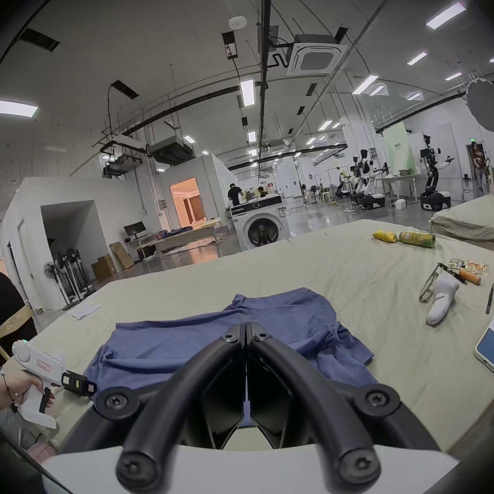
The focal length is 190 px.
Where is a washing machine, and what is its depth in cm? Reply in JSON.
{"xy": [260, 220], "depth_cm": 209.2}
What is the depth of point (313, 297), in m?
0.45
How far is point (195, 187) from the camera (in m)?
6.97
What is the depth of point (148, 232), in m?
6.32
